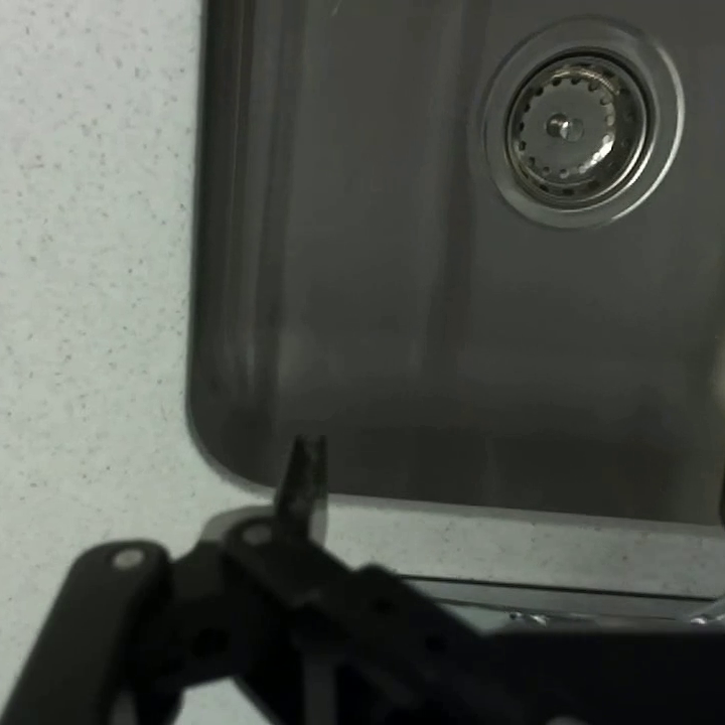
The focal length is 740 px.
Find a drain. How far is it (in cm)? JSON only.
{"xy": [580, 114], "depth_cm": 43.1}
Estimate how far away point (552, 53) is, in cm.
41.1
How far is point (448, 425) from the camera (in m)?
0.483
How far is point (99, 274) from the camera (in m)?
0.281
